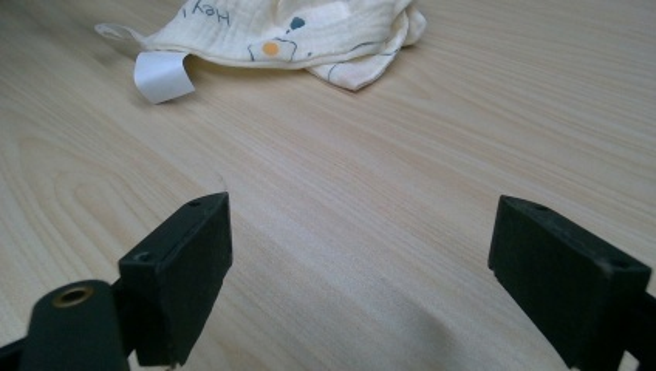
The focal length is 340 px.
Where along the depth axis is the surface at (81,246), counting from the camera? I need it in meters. It's about 0.13 meters away.
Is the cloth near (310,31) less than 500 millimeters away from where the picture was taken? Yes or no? Yes
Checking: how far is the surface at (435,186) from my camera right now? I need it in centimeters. About 16 centimeters from the camera.
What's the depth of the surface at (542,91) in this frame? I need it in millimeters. About 213 millimeters from the camera.
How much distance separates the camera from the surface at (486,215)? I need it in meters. Approximately 0.15 meters.
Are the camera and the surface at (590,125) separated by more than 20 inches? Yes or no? No
